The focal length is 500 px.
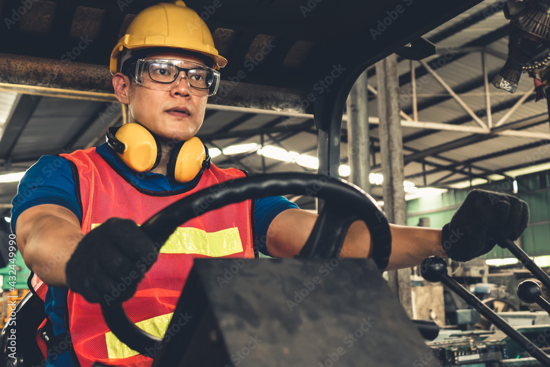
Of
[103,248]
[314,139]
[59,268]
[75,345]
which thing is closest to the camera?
[103,248]

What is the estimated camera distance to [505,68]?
8.15 ft

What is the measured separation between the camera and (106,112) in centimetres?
802

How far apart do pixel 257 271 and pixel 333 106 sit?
1116 mm

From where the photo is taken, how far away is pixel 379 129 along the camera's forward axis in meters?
5.49

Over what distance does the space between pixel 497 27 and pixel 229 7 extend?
319 inches

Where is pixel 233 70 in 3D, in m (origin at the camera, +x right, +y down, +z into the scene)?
(-0.14, -0.39, 1.72)

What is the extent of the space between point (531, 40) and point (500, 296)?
5.69 meters

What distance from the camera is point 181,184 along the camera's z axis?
1526 mm

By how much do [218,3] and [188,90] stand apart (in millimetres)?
272

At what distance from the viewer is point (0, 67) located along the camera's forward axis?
1.38 m

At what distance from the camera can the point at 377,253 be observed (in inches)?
35.4

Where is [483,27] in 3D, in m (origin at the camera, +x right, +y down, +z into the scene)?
(3.43, -2.57, 8.18)

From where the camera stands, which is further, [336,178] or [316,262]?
[336,178]

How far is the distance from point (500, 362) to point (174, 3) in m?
2.91

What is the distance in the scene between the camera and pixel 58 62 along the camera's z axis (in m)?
1.48

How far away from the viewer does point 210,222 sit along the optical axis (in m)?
1.47

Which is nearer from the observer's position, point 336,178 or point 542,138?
point 336,178

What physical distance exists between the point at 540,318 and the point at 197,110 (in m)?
4.27

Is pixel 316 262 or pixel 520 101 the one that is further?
pixel 520 101

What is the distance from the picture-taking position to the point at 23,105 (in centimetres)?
691

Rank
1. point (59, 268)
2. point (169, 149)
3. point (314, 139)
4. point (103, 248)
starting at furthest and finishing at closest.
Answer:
point (314, 139), point (169, 149), point (59, 268), point (103, 248)

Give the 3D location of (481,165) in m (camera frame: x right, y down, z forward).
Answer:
(6.29, -0.56, 15.16)
